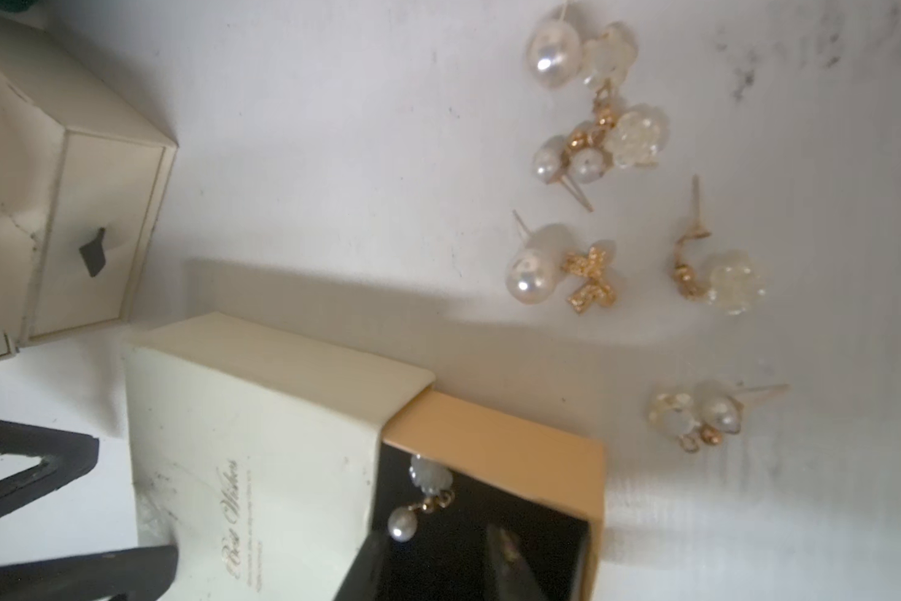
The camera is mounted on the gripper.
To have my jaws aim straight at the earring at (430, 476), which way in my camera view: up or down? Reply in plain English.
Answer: In image space, the end effector points at the earring at (430, 476) after moving up.
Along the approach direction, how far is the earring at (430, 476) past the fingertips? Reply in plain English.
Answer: To be level with the earring at (430, 476), the gripper must still advance 0.9cm.
